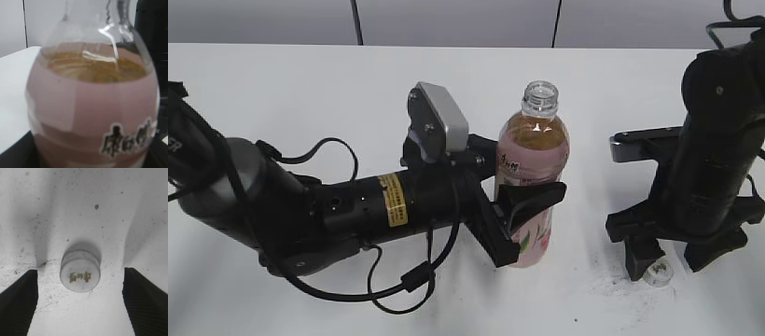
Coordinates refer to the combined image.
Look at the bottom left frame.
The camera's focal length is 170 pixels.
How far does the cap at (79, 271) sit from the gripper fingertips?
roughly 8 mm
